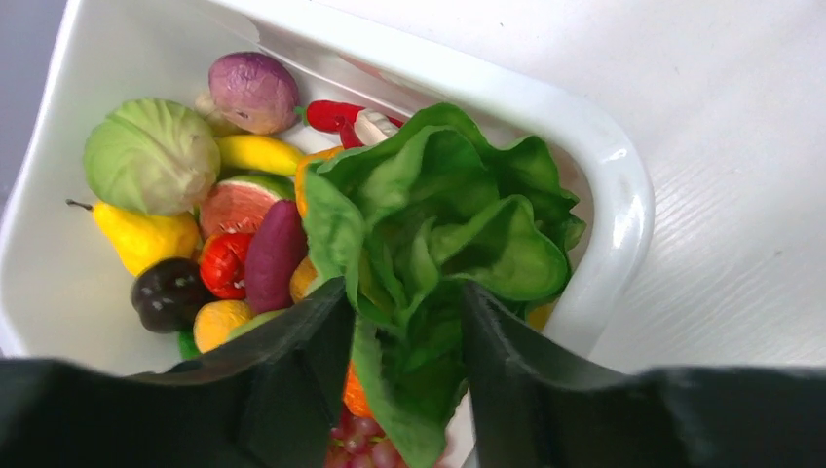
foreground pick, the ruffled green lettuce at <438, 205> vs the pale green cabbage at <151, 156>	the ruffled green lettuce
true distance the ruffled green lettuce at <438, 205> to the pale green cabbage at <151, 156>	27cm
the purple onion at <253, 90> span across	7cm
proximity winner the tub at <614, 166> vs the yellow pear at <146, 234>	the tub
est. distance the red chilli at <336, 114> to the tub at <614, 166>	25cm
